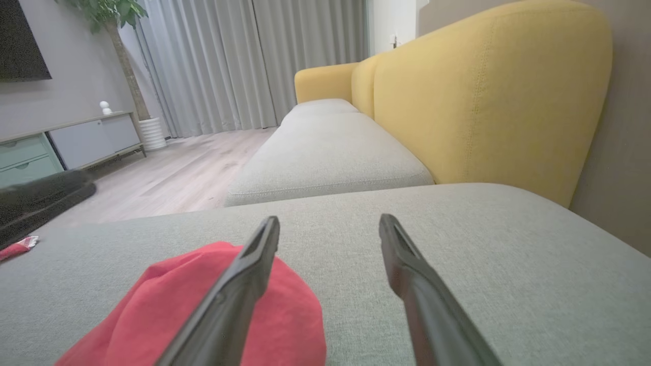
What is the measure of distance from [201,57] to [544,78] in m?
3.883

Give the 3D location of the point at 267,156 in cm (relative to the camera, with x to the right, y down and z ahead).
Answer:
(-18.7, -14.8, 79.2)

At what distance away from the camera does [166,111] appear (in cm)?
353.9

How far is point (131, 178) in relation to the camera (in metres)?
2.053

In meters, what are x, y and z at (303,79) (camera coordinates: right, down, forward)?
(-0.246, -1.328, 2.658)

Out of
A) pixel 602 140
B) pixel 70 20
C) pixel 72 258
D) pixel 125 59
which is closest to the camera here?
pixel 72 258

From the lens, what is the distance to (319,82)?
2.646 m

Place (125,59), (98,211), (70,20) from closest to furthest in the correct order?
(98,211) < (70,20) < (125,59)

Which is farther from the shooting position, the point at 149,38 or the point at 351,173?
the point at 149,38

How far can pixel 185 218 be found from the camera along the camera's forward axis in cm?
42.6

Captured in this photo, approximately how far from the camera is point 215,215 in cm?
42.3

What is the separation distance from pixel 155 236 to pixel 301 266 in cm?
25.3

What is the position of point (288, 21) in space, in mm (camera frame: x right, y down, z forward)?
(-486, -2311, 3133)

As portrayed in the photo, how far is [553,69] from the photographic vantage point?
458mm

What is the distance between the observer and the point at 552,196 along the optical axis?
573mm

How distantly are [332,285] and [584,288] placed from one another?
0.769 ft

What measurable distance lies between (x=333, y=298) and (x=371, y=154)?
54.2cm

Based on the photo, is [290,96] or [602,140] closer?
[602,140]

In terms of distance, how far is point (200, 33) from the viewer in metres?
3.139

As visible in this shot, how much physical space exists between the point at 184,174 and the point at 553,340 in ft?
7.395

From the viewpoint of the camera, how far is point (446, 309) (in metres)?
0.065

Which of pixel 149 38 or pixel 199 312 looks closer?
pixel 199 312

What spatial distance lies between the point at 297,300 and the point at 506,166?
58.6 centimetres
